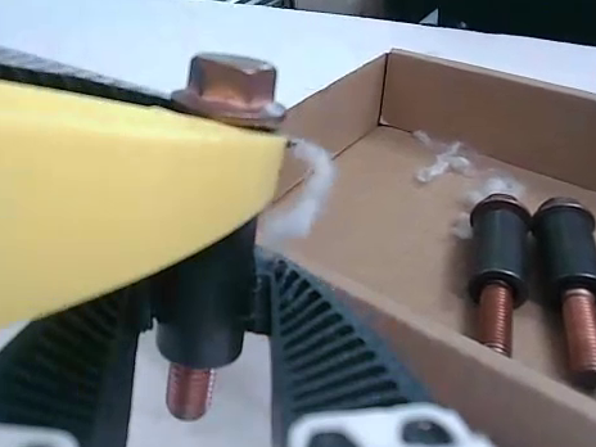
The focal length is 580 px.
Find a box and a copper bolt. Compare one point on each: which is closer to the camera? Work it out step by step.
Box: pixel (380, 242), depth ≈ 23.1 cm
Copper bolt: pixel (588, 362), depth ≈ 16.2 cm
Comparison: 16.2 < 23.1
Closer to the camera: copper bolt
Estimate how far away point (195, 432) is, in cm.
16.8
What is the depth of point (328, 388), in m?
0.087
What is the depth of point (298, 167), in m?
0.266
